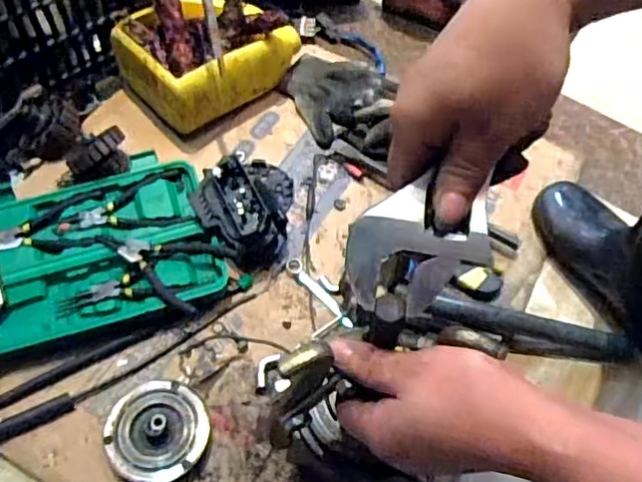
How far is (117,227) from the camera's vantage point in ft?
2.357

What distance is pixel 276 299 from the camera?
0.682m

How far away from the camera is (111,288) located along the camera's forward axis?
2.172ft

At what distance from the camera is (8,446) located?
594mm

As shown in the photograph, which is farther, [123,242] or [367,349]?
[123,242]

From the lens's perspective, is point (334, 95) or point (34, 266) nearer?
point (34, 266)

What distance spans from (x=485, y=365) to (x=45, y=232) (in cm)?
59.3

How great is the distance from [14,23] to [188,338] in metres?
0.510

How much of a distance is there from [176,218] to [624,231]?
0.519 meters

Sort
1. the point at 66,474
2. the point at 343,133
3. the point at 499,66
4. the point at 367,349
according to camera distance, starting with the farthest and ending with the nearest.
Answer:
the point at 343,133
the point at 66,474
the point at 367,349
the point at 499,66

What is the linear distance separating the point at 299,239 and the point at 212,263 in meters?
0.114

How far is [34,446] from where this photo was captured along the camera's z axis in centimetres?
58.9

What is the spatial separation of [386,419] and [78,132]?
2.151ft

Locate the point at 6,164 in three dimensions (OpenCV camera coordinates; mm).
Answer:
(-428, -105, 780)

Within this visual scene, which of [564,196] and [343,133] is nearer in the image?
[564,196]

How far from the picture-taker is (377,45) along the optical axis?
3.120ft

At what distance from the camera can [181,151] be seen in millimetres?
790

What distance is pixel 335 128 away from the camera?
811 millimetres

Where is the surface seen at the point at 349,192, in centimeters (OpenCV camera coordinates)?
(3.8, -6.5, 77.4)

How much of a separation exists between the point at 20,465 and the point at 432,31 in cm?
85.4

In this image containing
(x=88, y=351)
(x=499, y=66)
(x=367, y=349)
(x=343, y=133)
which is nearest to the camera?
(x=499, y=66)

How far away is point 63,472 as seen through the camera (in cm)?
57.5

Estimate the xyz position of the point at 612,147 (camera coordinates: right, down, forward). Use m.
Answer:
(0.422, -0.136, 0.852)
